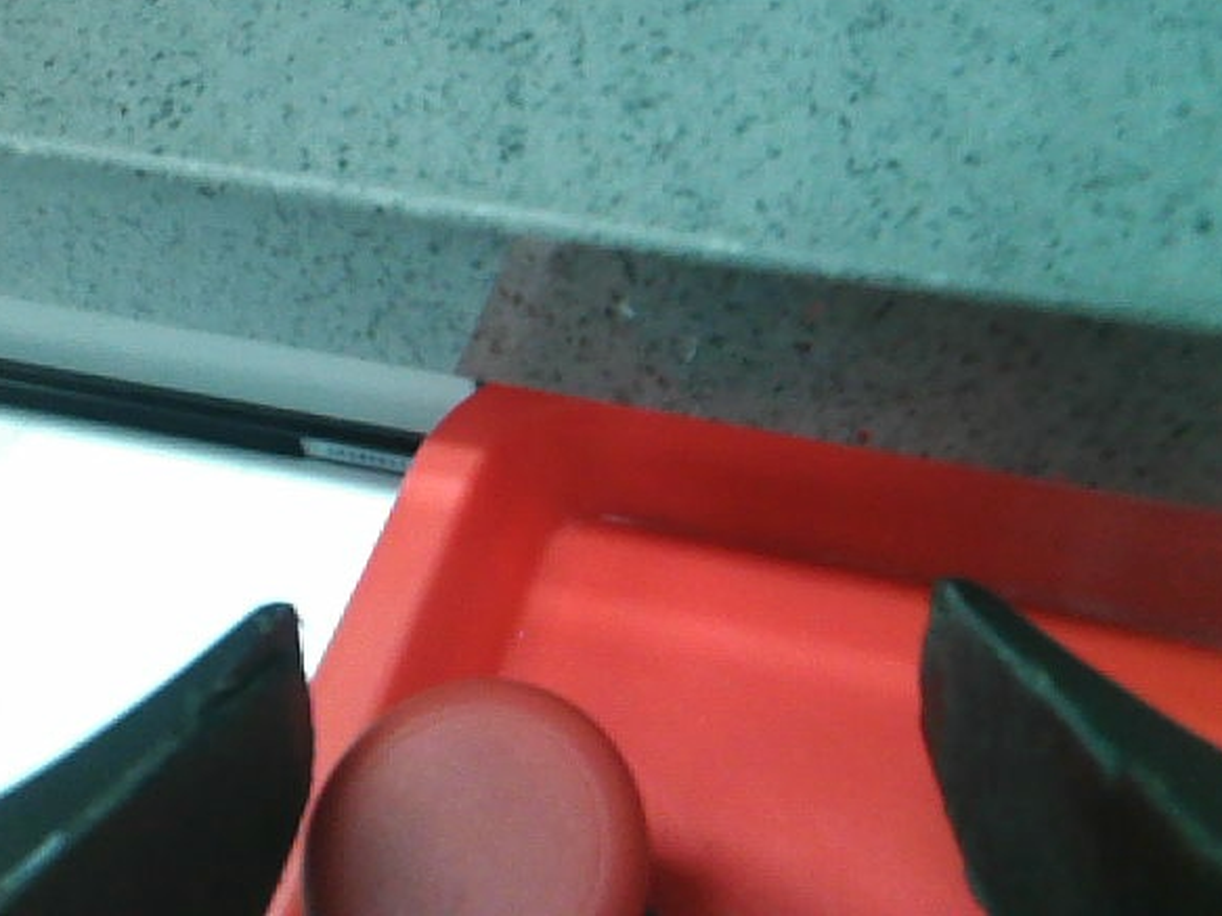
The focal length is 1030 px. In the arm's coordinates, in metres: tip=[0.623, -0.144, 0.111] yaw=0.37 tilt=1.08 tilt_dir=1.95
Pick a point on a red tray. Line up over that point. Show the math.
Red tray: pixel (711, 581)
Going straight down, the gripper lands at: (642, 892)
Offset right in the image ~ 0.016 m
Offset up in the image ~ 0.058 m
Image right, in the arm's axes = (cos(yaw), sin(yaw)) = (cos(0.37), sin(0.37)) = (0.932, 0.362)
Image up, in the arm's axes = (-sin(yaw), cos(yaw)) = (-0.362, 0.932)
Move = offset right * image right + offset up * image up = 0.016 * (0.932, 0.362) + 0.058 * (-0.362, 0.932) = (-0.006, 0.060) m
New position = tip + move = (0.623, -0.144) + (-0.006, 0.060) = (0.617, -0.084) m
Distance to move = sqrt((-0.006)**2 + 0.060**2) = 0.060 m
Lined up to begin with (within 0.02 m)? 0.060 >= 0.02, so no
